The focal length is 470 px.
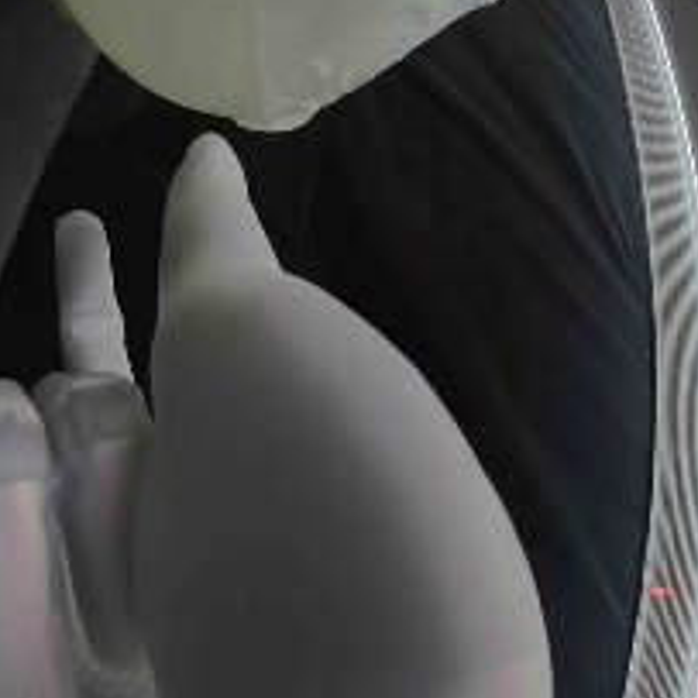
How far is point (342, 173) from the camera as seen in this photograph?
84.3 centimetres

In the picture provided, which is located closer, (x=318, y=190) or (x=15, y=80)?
(x=15, y=80)

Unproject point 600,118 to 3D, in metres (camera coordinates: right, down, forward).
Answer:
(0.897, -0.602, 1.469)

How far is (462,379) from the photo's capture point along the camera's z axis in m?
0.939

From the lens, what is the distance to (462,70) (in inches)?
42.62

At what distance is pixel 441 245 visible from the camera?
37.43 inches

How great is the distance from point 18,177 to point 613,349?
144.6cm

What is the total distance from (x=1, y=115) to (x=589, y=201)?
1.481 meters

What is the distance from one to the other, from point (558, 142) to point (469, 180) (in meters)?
0.460

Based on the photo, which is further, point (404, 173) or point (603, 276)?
point (603, 276)

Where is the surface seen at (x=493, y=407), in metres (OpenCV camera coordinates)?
(0.306, 0.096, 0.980)

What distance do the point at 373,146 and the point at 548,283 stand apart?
0.544 metres

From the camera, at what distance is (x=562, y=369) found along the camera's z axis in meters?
1.131

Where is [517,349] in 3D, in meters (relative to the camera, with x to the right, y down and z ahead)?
(0.381, 0.001, 1.043)

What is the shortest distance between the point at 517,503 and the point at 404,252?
0.500 meters

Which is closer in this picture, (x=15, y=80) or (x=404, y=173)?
(x=15, y=80)

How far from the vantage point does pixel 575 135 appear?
1343 millimetres

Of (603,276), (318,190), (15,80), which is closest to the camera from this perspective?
(15,80)

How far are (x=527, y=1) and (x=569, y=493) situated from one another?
1.184 m

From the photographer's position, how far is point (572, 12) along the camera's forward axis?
154.4 cm

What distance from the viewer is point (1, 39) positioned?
0.141 m

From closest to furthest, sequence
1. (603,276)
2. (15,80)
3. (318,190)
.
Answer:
1. (15,80)
2. (318,190)
3. (603,276)

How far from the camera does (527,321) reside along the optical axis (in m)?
1.074
